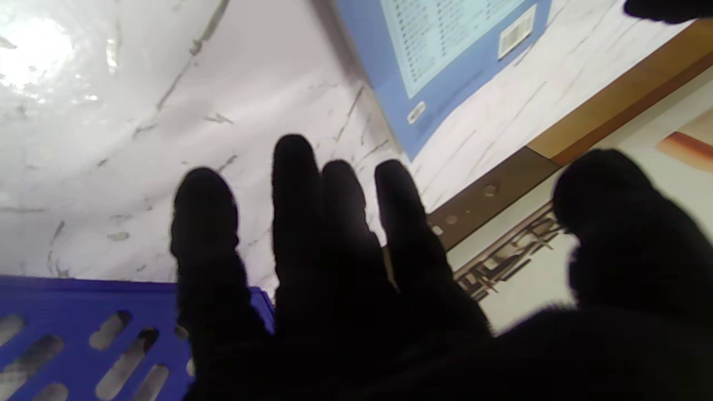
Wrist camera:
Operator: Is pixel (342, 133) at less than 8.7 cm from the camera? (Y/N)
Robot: N.
